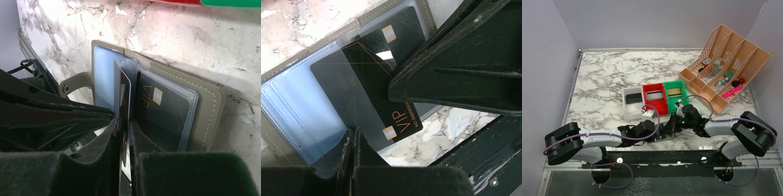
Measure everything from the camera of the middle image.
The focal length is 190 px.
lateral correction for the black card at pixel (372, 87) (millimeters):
13 to the right
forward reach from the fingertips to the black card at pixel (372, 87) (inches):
0.9
